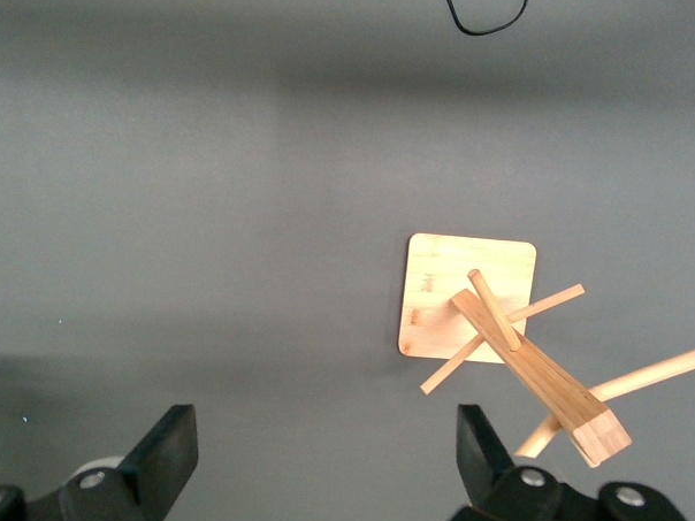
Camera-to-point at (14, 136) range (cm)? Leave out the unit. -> 56.4
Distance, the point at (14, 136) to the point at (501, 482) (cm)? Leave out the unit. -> 68.5
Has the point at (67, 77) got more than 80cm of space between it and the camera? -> no
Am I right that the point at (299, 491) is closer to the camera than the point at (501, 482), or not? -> no
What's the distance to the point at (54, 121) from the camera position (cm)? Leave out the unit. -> 56.1
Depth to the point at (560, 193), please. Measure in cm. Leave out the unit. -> 56.6
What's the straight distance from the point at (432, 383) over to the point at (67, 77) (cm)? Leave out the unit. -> 57.4
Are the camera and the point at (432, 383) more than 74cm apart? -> no
